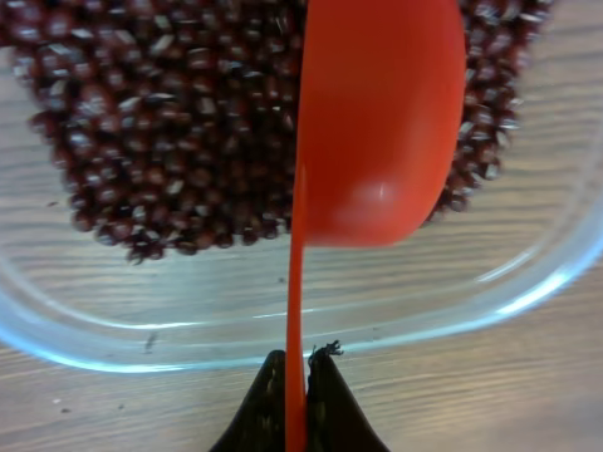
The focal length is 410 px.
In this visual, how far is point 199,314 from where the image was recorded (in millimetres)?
209

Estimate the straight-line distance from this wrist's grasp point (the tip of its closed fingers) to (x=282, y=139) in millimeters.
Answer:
69

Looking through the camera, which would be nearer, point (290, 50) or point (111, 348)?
point (290, 50)

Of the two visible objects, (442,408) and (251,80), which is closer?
(251,80)

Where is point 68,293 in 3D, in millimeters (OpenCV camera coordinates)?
(-108, 31, 190)

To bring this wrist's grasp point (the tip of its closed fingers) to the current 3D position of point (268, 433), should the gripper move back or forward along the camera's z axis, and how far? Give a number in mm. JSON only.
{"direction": "back", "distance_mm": 36}

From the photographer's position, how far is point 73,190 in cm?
11.9

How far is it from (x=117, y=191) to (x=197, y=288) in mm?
86

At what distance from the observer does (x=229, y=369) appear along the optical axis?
0.241 m

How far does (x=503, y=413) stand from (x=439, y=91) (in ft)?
1.027

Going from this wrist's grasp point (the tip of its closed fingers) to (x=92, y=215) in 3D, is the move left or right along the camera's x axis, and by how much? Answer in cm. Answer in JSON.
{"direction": "left", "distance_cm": 6.4}

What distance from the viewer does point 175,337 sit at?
0.712 feet

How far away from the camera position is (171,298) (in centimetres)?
19.9

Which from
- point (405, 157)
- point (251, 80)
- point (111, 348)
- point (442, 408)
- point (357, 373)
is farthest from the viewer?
point (442, 408)

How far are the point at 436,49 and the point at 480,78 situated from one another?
2.7 centimetres

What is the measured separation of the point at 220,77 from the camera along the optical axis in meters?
0.114

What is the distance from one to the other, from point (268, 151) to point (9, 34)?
0.230 ft

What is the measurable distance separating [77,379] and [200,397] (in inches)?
2.78

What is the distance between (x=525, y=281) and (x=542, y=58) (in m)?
0.126

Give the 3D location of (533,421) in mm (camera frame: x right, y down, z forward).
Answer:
(191, 161, 331)

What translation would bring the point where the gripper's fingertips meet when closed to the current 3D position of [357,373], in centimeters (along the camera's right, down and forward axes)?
(3.4, 5.9, 16.4)

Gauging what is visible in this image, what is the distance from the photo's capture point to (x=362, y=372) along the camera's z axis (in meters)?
0.259

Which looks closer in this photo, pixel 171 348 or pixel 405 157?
pixel 405 157

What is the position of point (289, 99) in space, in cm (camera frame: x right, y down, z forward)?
(-0.3, -3.7, 12.0)

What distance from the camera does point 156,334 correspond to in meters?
0.214

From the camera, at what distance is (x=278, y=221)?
0.447 ft

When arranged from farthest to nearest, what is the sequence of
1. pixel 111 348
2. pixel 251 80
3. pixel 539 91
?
pixel 111 348 → pixel 539 91 → pixel 251 80
